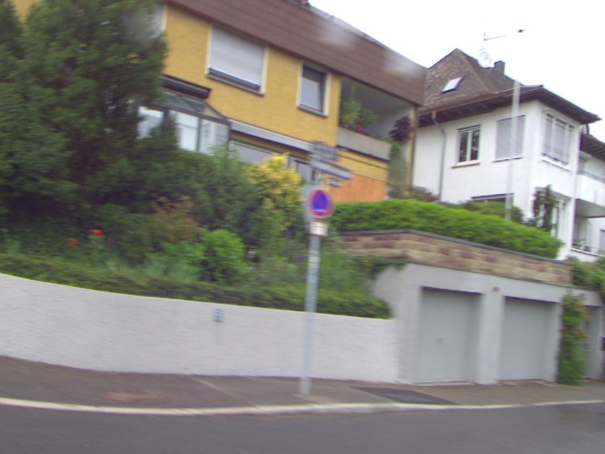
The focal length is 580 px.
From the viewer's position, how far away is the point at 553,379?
15.9 m

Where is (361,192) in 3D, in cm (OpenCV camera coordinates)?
(195, -110, 2003)

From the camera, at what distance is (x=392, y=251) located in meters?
12.5

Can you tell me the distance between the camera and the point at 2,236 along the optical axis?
9.47 meters

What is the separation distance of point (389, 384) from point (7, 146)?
8.00 metres

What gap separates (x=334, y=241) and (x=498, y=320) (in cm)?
435

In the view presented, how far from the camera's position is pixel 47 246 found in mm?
9304

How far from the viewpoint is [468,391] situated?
1214cm

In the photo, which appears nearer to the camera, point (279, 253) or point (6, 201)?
point (6, 201)

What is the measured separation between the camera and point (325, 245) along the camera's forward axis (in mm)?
11719

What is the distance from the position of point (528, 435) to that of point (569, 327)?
9.15 metres

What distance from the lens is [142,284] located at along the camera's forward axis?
28.3 ft

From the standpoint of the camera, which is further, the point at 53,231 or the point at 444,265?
the point at 444,265

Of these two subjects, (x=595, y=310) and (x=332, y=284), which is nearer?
(x=332, y=284)

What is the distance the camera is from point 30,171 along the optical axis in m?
8.27

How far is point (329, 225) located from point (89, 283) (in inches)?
267

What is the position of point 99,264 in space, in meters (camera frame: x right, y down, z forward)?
(-3.24, 0.57, 8.99)

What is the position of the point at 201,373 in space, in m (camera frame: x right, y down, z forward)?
(-1.59, 2.20, 8.78)

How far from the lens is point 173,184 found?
9299 millimetres

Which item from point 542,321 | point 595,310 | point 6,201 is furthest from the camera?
point 595,310

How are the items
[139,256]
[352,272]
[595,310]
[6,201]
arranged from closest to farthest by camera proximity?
[6,201] → [139,256] → [352,272] → [595,310]

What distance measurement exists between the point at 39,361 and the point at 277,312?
13.2 ft

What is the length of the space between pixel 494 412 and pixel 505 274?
507 centimetres
